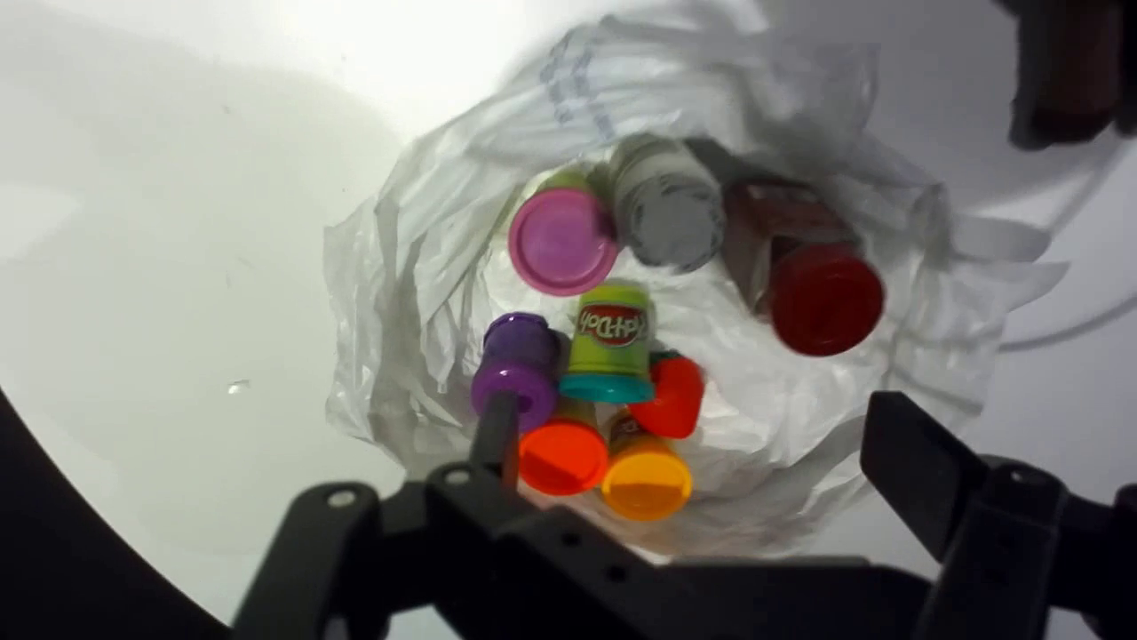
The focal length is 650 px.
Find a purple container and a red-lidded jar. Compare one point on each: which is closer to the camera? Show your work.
Purple container: at (519, 356), depth ~ 33.6 cm
Red-lidded jar: at (826, 301), depth ~ 25.1 cm
Compare the depths: 25.1 < 33.6
Closer: red-lidded jar
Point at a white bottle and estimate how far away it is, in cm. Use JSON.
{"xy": [671, 213], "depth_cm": 25.7}
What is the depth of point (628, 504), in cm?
37.5
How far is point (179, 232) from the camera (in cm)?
35.3
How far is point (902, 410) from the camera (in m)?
0.145
